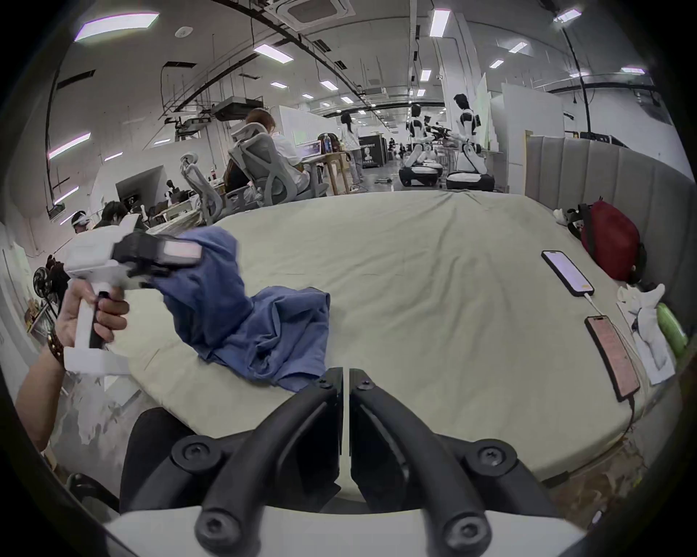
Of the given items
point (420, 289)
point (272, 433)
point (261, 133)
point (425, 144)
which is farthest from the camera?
point (425, 144)

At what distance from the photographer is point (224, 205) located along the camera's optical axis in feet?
5.62

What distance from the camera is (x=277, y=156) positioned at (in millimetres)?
1165

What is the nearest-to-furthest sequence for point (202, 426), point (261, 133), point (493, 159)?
1. point (202, 426)
2. point (261, 133)
3. point (493, 159)

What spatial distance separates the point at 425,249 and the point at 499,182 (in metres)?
3.30

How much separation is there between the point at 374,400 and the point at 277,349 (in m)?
0.20

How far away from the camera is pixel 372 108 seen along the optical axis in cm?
557.2

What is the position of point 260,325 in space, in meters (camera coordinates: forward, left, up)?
(0.252, 0.116, -0.061)

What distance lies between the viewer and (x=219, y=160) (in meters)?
5.67

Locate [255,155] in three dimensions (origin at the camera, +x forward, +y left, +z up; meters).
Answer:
(1.136, 0.628, 0.831)

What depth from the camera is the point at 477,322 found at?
25.4cm

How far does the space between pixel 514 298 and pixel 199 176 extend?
6.977ft

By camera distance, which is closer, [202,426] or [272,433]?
[272,433]

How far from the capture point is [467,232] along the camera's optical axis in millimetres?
492

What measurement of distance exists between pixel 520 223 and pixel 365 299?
60.2 cm

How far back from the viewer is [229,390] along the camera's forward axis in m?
0.21

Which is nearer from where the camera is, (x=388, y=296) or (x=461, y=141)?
(x=388, y=296)

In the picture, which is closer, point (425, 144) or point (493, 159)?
point (493, 159)

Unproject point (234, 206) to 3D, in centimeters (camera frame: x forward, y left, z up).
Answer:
(169.7, 108.2, 68.7)

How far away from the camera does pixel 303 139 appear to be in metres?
6.07

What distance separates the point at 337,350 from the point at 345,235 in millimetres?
387

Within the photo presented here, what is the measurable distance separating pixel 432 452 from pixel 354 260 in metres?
0.41

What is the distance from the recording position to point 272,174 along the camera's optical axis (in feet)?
4.17
